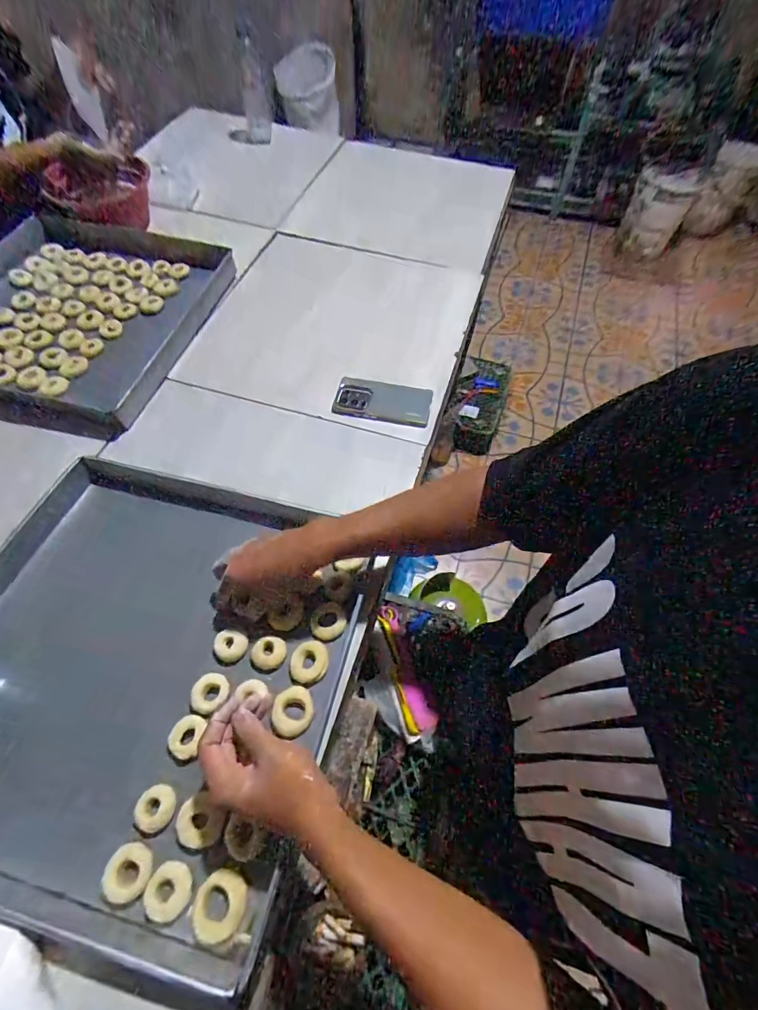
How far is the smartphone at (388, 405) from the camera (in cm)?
73.0
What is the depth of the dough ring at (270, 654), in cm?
51.0
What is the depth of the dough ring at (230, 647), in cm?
51.3
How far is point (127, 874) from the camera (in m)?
0.39
